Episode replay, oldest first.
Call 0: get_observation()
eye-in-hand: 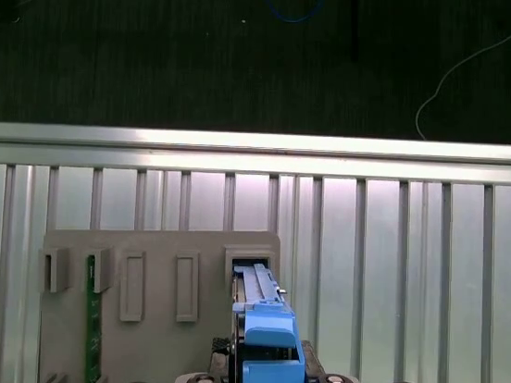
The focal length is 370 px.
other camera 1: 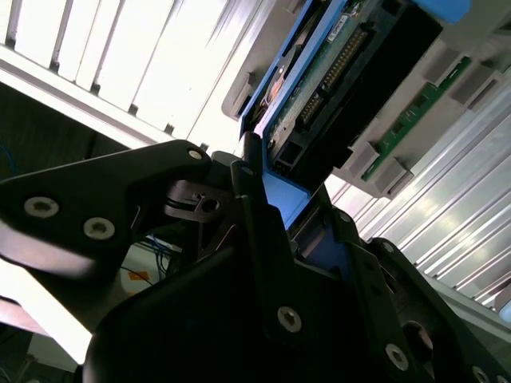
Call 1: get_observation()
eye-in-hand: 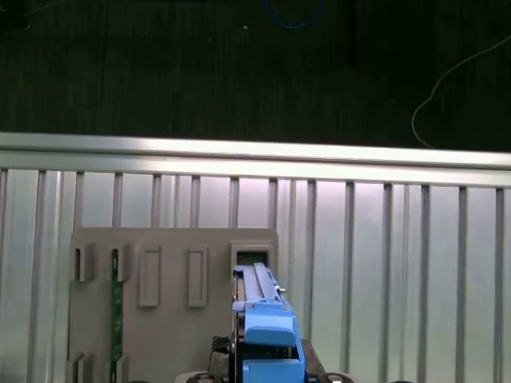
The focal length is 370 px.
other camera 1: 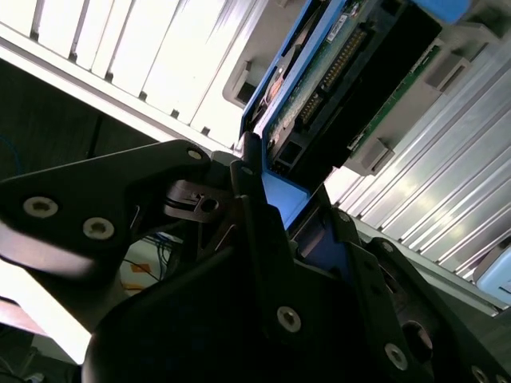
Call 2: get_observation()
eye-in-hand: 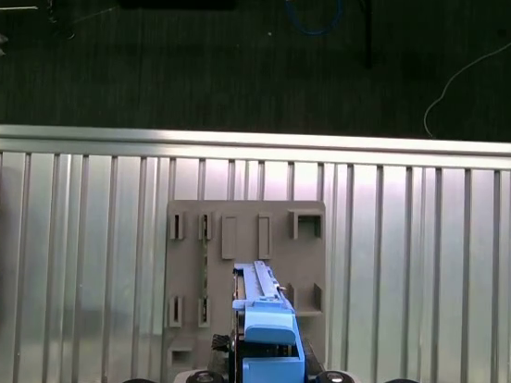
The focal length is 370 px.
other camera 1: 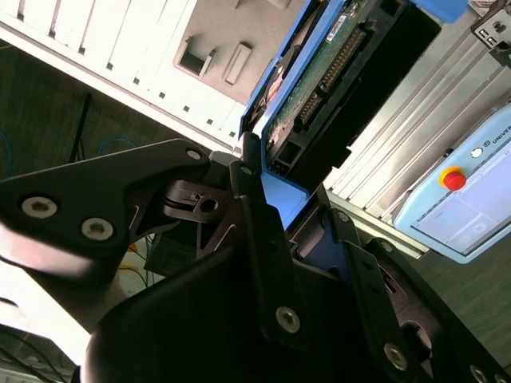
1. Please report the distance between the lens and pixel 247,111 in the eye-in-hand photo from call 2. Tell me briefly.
131.5 cm or so.
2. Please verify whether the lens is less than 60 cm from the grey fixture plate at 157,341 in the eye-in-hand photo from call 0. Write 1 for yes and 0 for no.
1
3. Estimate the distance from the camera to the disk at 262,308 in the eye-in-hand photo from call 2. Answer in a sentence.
The disk at 262,308 in the eye-in-hand photo from call 2 sits about 13.8 cm away.
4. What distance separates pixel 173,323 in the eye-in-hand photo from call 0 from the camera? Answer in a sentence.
The camera is 30.9 cm from pixel 173,323 in the eye-in-hand photo from call 0.
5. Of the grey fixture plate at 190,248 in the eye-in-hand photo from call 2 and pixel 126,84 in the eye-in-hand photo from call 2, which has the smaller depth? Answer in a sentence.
I'd say the grey fixture plate at 190,248 in the eye-in-hand photo from call 2.
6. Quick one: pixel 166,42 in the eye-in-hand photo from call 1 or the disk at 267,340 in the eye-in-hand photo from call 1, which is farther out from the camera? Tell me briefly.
Probably pixel 166,42 in the eye-in-hand photo from call 1.
